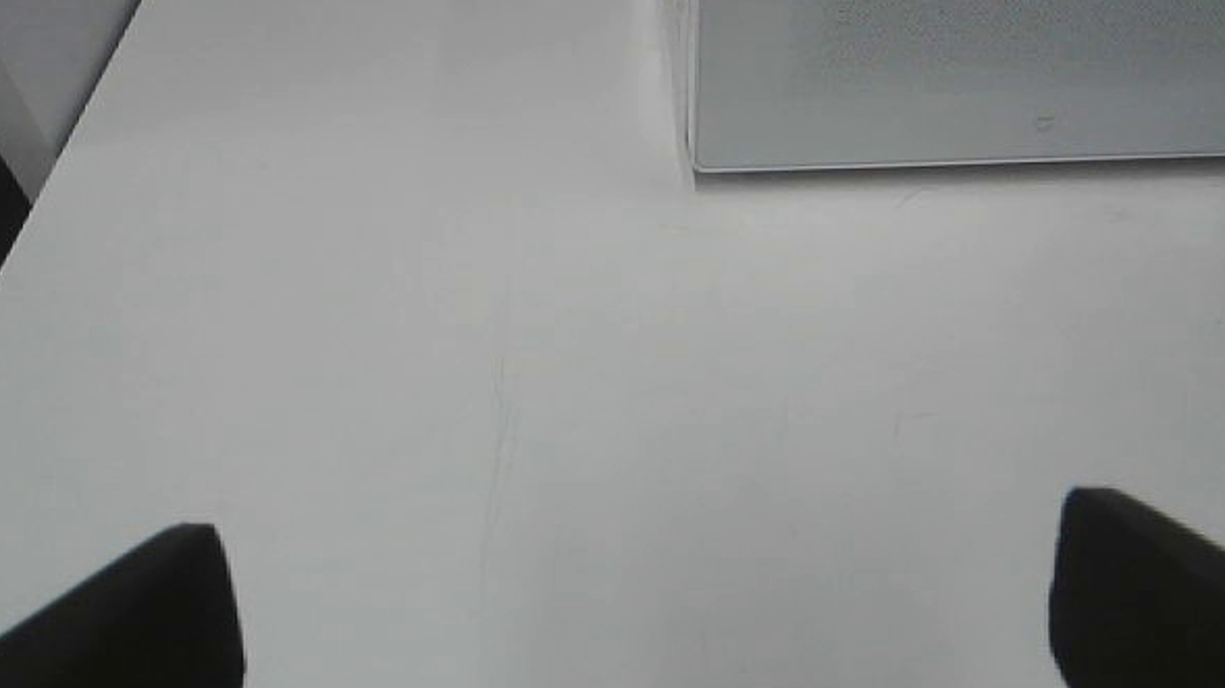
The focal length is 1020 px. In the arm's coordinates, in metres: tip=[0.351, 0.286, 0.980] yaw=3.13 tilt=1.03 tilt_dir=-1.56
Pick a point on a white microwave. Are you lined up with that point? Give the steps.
White microwave: at (870, 19)
Spot straight below the gripper: below the image
Offset right in the image ≈ 0.093 m
Offset up in the image ≈ 0.335 m
Image right, in the arm's axes = (cos(yaw), sin(yaw)) = (cos(3.13), sin(3.13)) = (-1.000, 0.012)
Image up, in the arm's axes = (-sin(yaw), cos(yaw)) = (-0.012, -1.000)
Move = offset right × image right + offset up × image up = 0.093 × (-1.000, 0.012) + 0.335 × (-0.012, -1.000) = (-0.097, -0.334) m
Goal = tip + move = (0.351, 0.286) + (-0.097, -0.334) = (0.254, -0.048) m
Length of the move = √((-0.097)² + (-0.334)²) = 0.348 m
Lined up (within 0.02 m)? 0.348 ≥ 0.02, so no
